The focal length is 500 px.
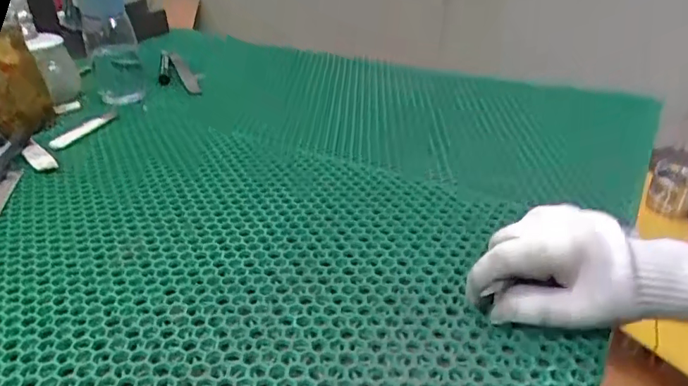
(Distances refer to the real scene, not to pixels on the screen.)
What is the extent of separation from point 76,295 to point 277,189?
0.194 metres

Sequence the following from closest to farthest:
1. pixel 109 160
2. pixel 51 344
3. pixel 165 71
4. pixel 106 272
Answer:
pixel 51 344 < pixel 106 272 < pixel 109 160 < pixel 165 71

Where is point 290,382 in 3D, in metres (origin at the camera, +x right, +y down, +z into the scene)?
(-0.032, 0.113, 0.300)

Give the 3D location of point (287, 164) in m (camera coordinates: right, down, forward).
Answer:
(-0.061, -0.030, 0.536)

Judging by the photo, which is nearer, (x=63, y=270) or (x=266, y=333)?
(x=266, y=333)

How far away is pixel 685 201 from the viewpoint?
3.700 feet

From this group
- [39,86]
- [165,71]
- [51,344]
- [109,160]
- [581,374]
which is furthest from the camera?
[165,71]

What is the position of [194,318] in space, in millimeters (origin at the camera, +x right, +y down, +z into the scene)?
(-103, 86, 347)

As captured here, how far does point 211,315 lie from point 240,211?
0.131 m

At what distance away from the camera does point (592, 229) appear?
323mm

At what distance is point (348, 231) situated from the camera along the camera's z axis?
1.386 feet

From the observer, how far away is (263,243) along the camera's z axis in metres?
0.416

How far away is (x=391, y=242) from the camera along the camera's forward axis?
408 mm

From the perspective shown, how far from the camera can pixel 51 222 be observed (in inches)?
17.78

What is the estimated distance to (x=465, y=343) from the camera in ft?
1.056

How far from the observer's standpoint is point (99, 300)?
365 millimetres

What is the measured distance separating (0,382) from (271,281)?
177 mm

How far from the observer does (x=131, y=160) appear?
54.8cm

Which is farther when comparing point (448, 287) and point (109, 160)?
point (109, 160)

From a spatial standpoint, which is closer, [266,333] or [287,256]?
[266,333]

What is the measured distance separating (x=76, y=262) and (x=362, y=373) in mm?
252

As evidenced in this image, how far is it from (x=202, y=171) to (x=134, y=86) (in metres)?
0.287

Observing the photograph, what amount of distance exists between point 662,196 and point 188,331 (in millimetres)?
1158
